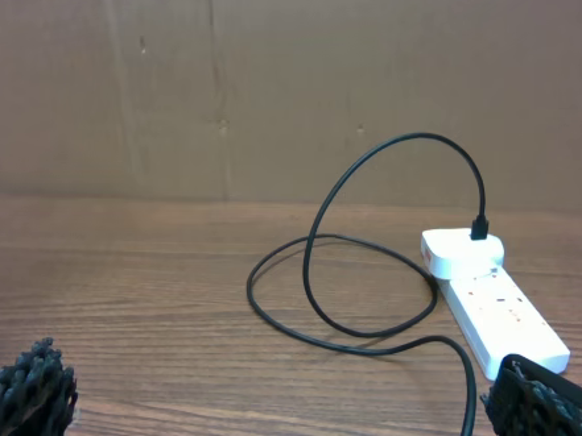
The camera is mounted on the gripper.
**how far past the spot at pixel (284, 300) is the spot at pixel (29, 211), depth-wise
Answer in a sentence.**
From the viewpoint, the spot at pixel (29, 211) is farther than the spot at pixel (284, 300) by approximately 21.3 cm.

**From the camera, how far is the spot at pixel (238, 27)? Answer in a sentence.**
The spot at pixel (238, 27) appears at a camera distance of 53.7 cm.

**Let me know the depth of the spot at pixel (67, 16). Answer in a sentence.**
From the lens, the spot at pixel (67, 16) is about 55.7 cm away.

**What distance is there between the spot at pixel (343, 24) and the spot at pixel (222, 312)? Answer in a sentence.**
As the crow flies, the spot at pixel (343, 24) to the spot at pixel (222, 312) is 36.9 cm.

**What depth does the camera see the spot at pixel (543, 100) at? Answer in a sentence.**
The camera is separated from the spot at pixel (543, 100) by 52.8 cm.

**How far does the spot at pixel (238, 27) sit from the spot at pixel (543, 100)? Answer in a sentence.**
The spot at pixel (238, 27) lies at a distance from the spot at pixel (543, 100) of about 39.0 cm.

**Camera-to-spot at pixel (222, 312) range? Answer in a sentence.**
The estimated depth of the spot at pixel (222, 312) from the camera is 40.4 cm.

**The spot at pixel (343, 24) — depth? Answer in a sentence.**
The camera sees the spot at pixel (343, 24) at a depth of 52.0 cm.

